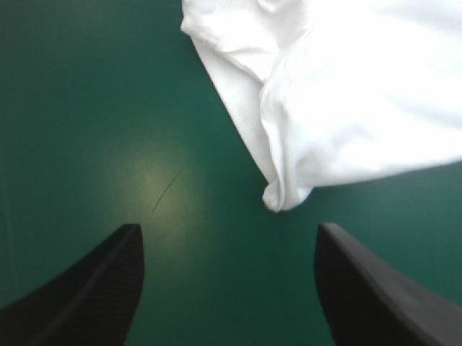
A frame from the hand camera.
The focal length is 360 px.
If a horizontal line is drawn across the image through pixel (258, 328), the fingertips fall above it.
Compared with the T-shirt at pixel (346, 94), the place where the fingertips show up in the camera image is lower.
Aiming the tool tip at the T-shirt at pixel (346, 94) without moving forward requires 6.1 cm right and 3.5 cm up.
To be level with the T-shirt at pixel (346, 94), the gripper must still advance 8.6 cm.
